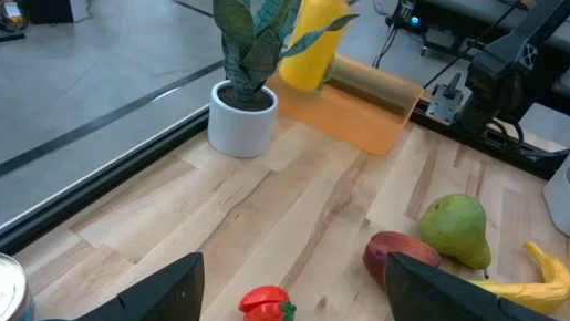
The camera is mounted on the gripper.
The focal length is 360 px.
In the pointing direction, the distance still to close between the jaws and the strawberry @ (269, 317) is 16.4 cm.
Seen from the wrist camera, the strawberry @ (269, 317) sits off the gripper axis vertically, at 14.6 cm down.
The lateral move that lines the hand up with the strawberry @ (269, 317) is 0.6 cm to the left.
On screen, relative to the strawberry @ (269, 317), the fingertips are higher.
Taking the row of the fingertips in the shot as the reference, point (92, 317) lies below it.
